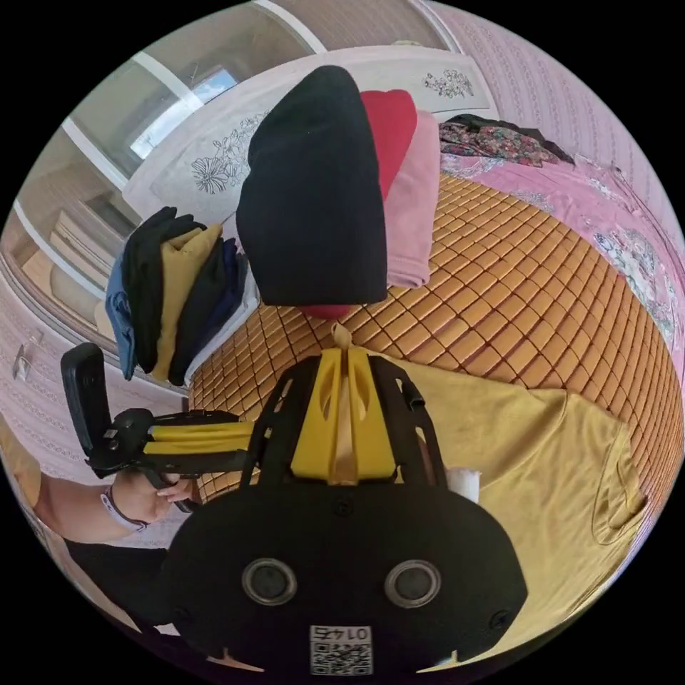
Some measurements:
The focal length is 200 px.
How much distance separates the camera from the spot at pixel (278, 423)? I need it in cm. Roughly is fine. 7 centimetres.
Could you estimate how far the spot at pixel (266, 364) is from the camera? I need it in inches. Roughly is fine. 12 inches.
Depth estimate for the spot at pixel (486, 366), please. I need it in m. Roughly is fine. 0.17 metres.
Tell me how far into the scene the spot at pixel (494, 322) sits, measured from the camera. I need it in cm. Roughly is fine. 18 centimetres.
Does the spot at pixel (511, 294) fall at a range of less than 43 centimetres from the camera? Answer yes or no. Yes.
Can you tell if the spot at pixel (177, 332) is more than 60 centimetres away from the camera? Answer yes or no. No.
